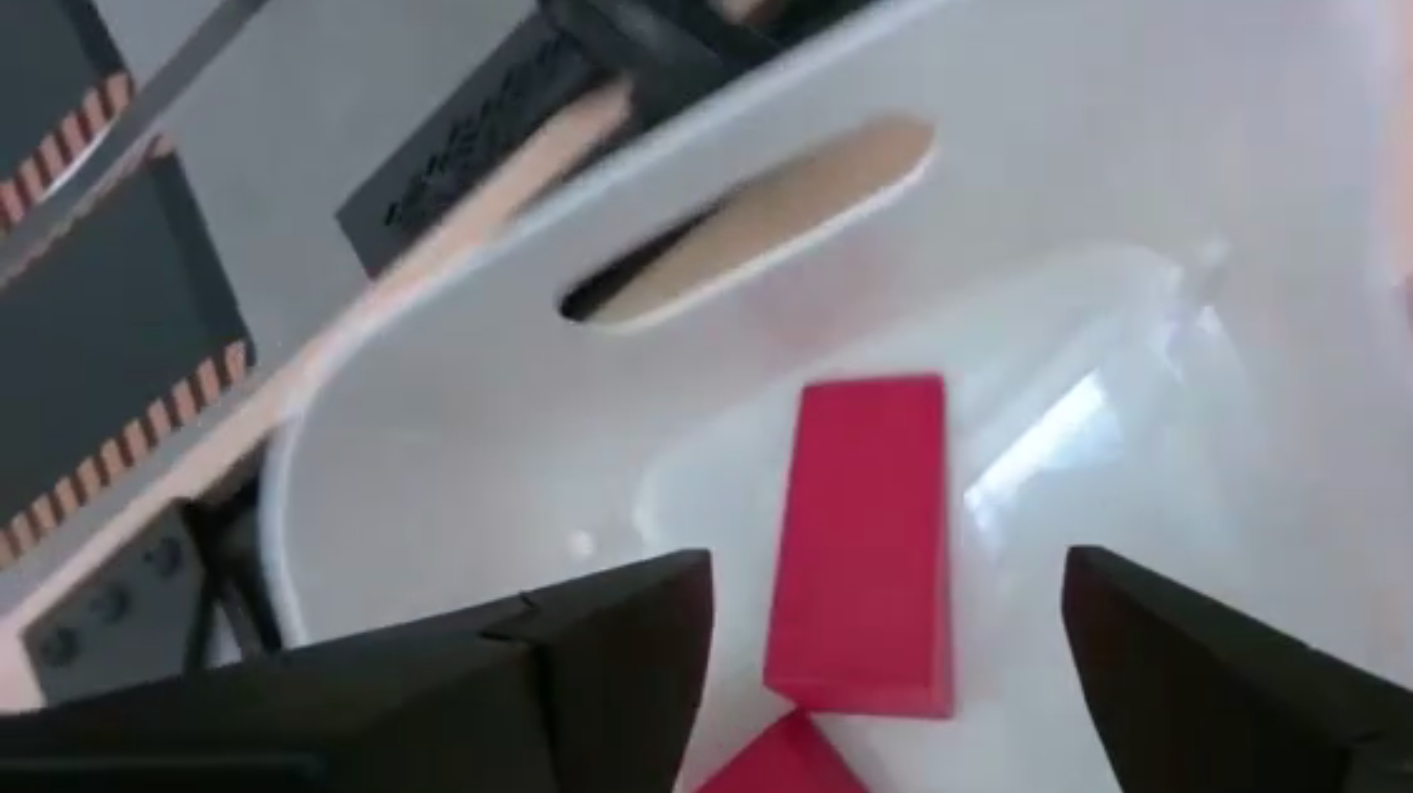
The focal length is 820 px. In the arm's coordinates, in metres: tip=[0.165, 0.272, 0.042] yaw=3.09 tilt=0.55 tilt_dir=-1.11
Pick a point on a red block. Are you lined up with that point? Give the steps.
Red block: pixel (857, 653)
Where the gripper would land: (933, 576)
Error right in the image ≈ -0.014 m
Error up in the image ≈ -0.015 m
Image right, in the arm's axes = (cos(yaw), sin(yaw)) = (cos(3.09), sin(3.09)) = (-0.999, 0.052)
Image up, in the arm's axes = (-sin(yaw), cos(yaw)) = (-0.052, -0.999)
Move = error right × image right + error up × image up = -0.014 × (-0.999, 0.052) + (-0.015) × (-0.052, -0.999) = (0.015, 0.014) m
New position = tip + move = (0.165, 0.272) + (0.015, 0.014) = (0.180, 0.286) m
Length of the move = √(0.015² + 0.014²) = 0.021 m
Lined up (within 0.02 m)? 0.021 ≥ 0.02, so no
